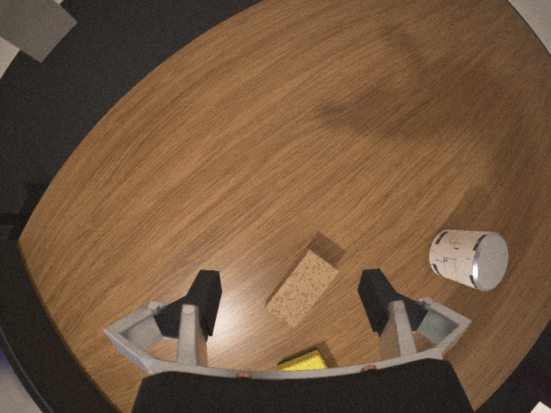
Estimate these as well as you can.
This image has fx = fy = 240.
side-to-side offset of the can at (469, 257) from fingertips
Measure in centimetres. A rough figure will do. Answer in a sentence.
The lateral shift required before the jaws line up with the can at (469, 257) is 22 cm right.
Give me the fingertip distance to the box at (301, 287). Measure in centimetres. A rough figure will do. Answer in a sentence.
The box at (301, 287) is located 19 cm from the end effector's fingertips.
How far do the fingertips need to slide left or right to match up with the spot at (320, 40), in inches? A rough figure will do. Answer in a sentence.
The lateral move that lines the hand up with the spot at (320, 40) is 3 in right.
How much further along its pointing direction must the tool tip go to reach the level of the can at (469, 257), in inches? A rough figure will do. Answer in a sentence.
Only counting the approach direction, the can at (469, 257) is forward of the fingertip plane by 3 in.
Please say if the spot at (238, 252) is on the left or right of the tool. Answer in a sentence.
To center on the spot at (238, 252), the arm must translate left.
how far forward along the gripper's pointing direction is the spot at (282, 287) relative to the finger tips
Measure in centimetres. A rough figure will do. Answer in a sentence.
To be level with the spot at (282, 287), the gripper must still advance 13 cm.
